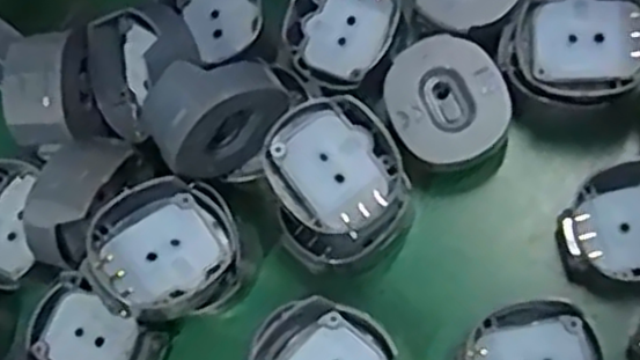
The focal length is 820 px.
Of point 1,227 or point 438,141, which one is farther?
point 1,227

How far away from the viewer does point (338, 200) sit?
6.52 inches

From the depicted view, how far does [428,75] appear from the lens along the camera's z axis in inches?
6.77

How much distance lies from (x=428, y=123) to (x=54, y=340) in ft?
0.30

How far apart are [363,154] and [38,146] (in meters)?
0.07

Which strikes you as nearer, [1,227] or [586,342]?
[586,342]

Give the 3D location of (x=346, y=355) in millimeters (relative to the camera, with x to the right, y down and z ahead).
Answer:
(5, 34, 157)

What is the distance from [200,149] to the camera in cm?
16.9

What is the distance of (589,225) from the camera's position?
0.532ft

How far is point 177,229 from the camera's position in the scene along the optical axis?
0.562ft

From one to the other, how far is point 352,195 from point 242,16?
56mm

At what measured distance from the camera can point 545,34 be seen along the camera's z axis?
0.541 ft

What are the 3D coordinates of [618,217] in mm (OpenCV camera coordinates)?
(61, 7, 162)

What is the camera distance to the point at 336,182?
16.6cm

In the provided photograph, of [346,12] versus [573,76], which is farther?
[346,12]

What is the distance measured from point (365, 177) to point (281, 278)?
1.25 inches

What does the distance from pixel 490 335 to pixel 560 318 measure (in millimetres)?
15

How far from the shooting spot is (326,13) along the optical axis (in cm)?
19.0

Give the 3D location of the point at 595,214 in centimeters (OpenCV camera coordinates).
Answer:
(5.6, 0.7, 16.3)

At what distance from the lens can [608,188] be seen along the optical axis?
0.16m
